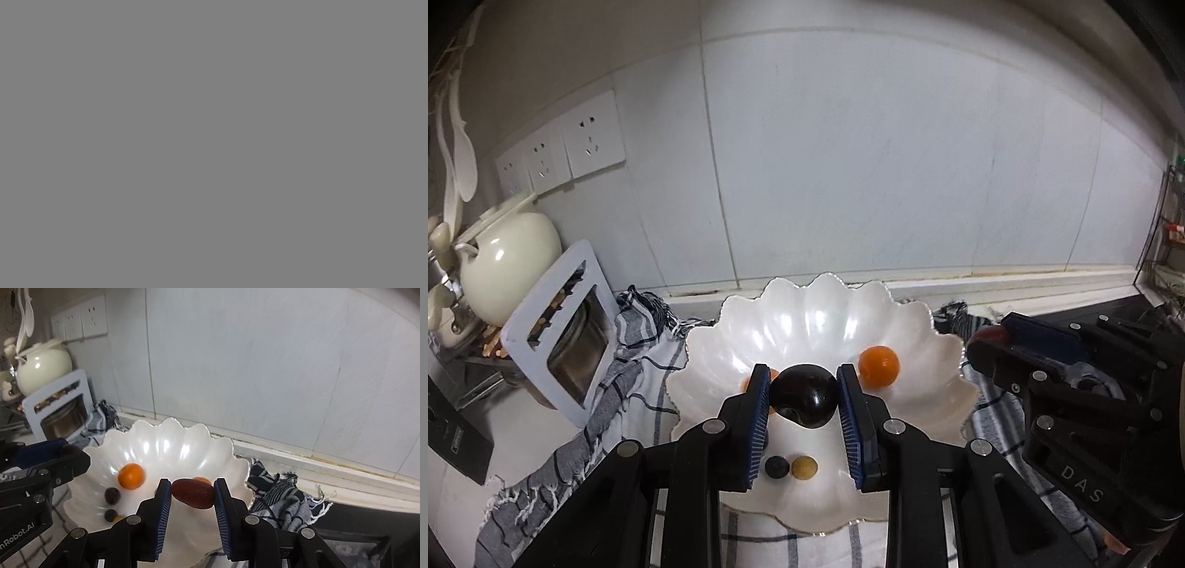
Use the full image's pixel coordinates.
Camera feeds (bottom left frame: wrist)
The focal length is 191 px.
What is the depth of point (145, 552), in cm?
6.5
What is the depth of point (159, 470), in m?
0.344
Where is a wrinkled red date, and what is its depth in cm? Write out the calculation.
Position in the image: (193, 493)
Opposite edges: (189, 505), (196, 479)
Apparent size = sqrt((196 - 189)^2 + (505 - 479)^2) = 27 px
Actual size ≈ 1.8 cm
Distance from the camera = focal length * actual size / apparent size = 191 * 1.8 / 27 = 12.7 cm
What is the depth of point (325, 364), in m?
0.222
